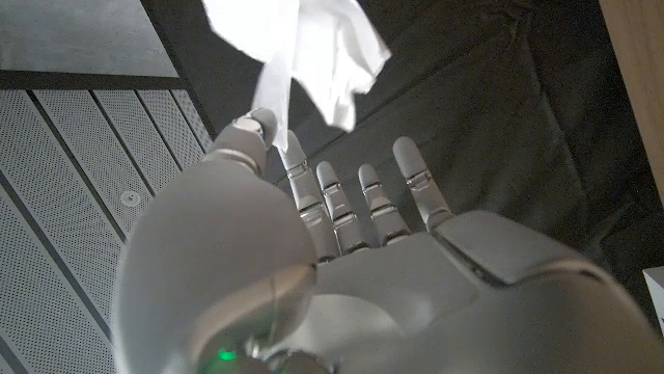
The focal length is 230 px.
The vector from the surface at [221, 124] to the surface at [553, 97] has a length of 78.9 cm.
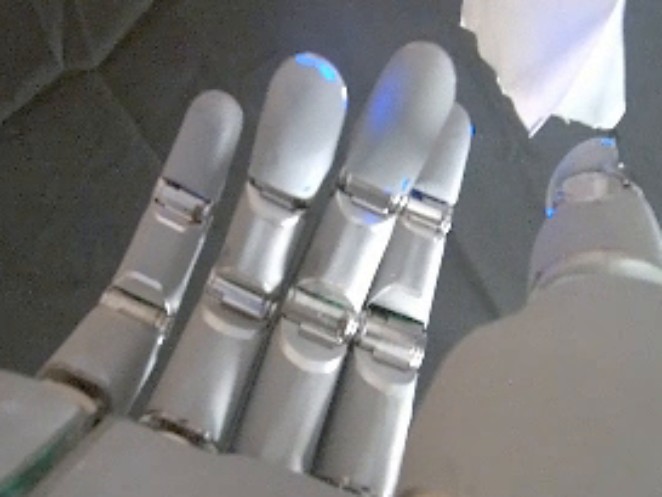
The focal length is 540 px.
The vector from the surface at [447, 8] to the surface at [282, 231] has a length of 45.9 cm.
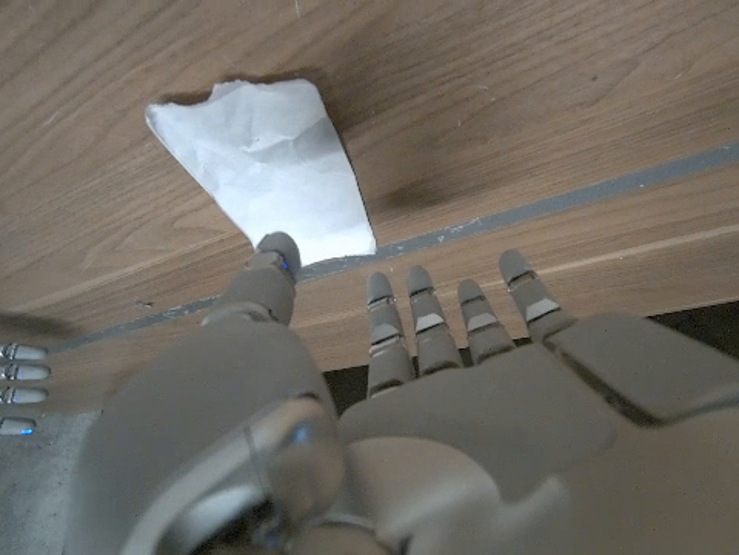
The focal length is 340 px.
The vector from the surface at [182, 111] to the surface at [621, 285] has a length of 41.3 cm.
